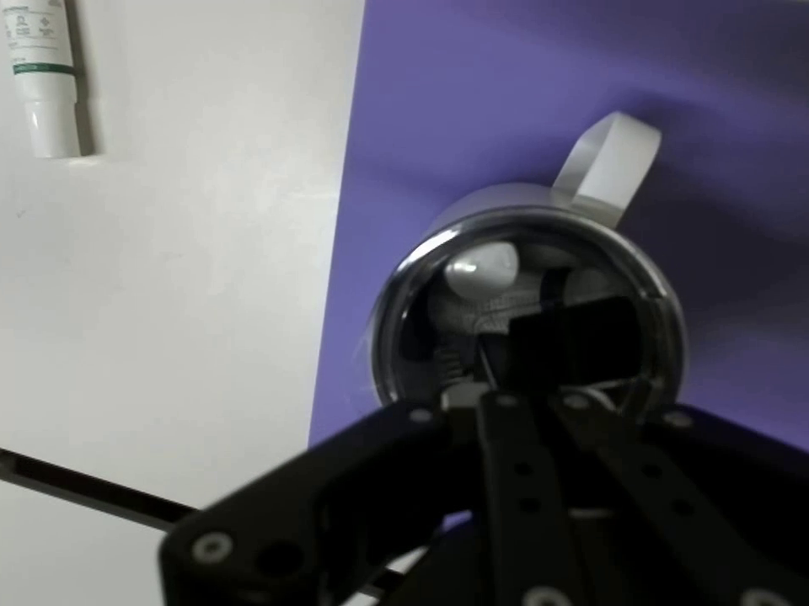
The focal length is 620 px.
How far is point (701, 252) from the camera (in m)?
0.25
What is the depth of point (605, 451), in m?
0.10
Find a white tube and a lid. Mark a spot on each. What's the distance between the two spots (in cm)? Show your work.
White tube: at (42, 66), depth ≈ 25.5 cm
Lid: at (50, 114), depth ≈ 26.1 cm
Gap across the image ≈ 1.8 cm
Depth gap = 26.1 − 25.5 = 0.6 cm
Total distance = √(gap across the image² + depth gap²) = √(1.8² + 0.6²) = 1.9 cm
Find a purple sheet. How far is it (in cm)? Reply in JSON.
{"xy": [780, 215], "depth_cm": 24.2}
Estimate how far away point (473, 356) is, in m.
0.18
